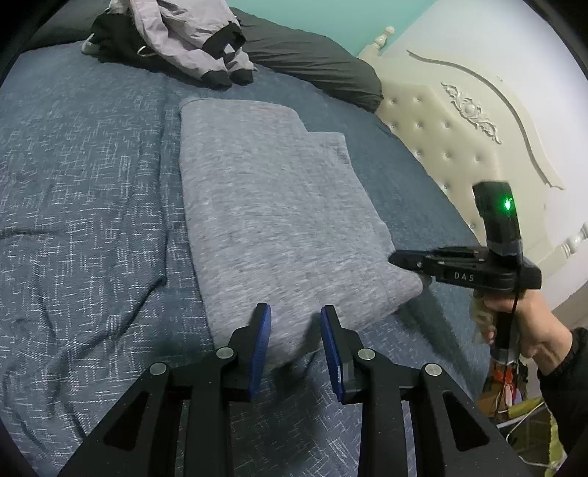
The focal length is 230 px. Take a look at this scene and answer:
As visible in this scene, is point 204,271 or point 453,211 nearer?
point 204,271

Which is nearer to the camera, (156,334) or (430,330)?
(156,334)

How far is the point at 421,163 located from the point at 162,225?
1.000 m

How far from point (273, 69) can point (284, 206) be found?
0.749 m

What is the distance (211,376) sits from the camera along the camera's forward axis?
0.206ft

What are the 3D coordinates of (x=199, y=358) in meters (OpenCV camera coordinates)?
(-0.064, 0.072, 0.127)

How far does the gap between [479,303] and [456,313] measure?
18.6 cm

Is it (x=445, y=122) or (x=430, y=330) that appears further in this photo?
(x=445, y=122)

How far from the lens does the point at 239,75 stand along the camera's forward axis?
1.307ft

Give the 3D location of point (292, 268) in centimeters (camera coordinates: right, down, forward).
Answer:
(-0.3, 1.3, 15.5)

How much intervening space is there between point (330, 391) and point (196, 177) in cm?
20.8

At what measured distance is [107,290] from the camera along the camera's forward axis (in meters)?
0.107

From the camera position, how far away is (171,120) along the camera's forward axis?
22.0cm

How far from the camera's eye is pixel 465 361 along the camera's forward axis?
0.267 m

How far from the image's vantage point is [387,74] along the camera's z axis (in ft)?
2.768

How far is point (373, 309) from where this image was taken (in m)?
0.173

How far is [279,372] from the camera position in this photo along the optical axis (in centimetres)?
14.5

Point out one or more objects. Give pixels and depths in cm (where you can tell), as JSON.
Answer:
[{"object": "dark grey pillow", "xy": [312, 62], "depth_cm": 64.0}, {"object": "grey knit garment", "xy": [272, 206], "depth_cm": 18.1}, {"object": "blue bedspread", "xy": [85, 191]}, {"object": "cream tufted headboard", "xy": [441, 128], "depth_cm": 71.4}]
